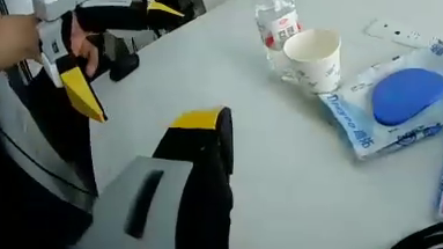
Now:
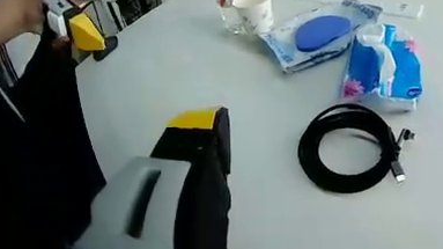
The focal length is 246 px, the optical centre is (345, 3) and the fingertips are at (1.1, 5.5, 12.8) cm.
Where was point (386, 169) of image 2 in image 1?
out of view
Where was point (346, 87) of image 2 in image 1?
out of view
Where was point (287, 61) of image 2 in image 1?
[364, 144]
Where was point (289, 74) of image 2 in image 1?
[366, 162]
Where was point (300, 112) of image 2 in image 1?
[382, 223]
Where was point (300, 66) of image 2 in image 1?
[381, 152]
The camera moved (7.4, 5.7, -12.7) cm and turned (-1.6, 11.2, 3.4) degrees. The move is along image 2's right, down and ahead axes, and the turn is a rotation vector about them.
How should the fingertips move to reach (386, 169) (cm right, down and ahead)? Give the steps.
In image 1: out of view, so can't triangulate
Estimated depth ≈ 21.4 cm
Right of the camera ≈ 4.4 cm
Down from the camera ≈ 17.6 cm
From the fingertips = (right, down, depth) - fingertips = (4.4, 17.6, 21.4) - (1.1, 5.5, 12.8) = (3.3, 12.1, 8.6) cm
Between the fingers? no
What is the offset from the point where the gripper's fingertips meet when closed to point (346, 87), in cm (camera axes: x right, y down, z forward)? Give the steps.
In image 1: out of view, so can't triangulate
Estimated depth ≈ 31.0 cm
Right of the camera ≈ 0.1 cm
Down from the camera ≈ 11.1 cm
From the fingertips = (right, down, depth) - fingertips = (0.1, 11.1, 31.0) - (1.1, 5.5, 12.8) = (-1.0, 5.6, 18.2) cm
Between the fingers? no
